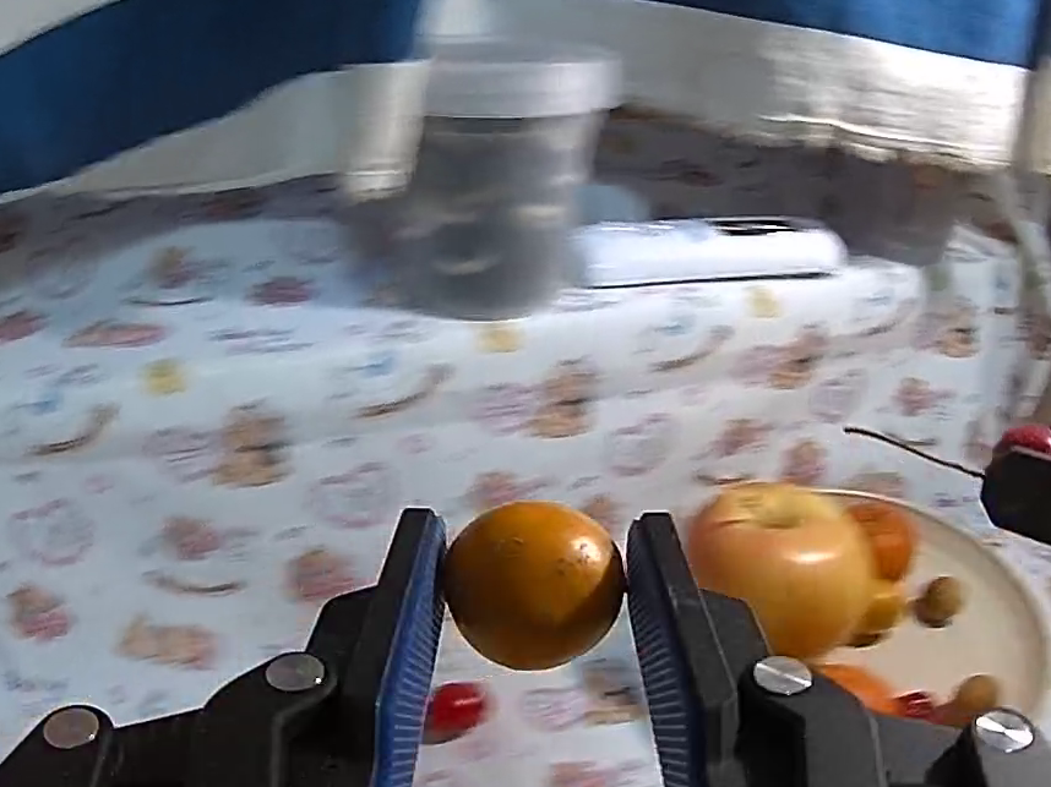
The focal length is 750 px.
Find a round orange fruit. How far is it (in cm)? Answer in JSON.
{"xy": [534, 583], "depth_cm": 10.4}
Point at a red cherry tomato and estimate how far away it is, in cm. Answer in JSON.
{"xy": [459, 705], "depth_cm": 27.8}
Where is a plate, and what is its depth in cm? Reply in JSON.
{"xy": [997, 639], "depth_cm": 30.5}
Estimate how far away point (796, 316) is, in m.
0.354
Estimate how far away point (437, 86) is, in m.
0.253
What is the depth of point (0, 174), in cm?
23.6
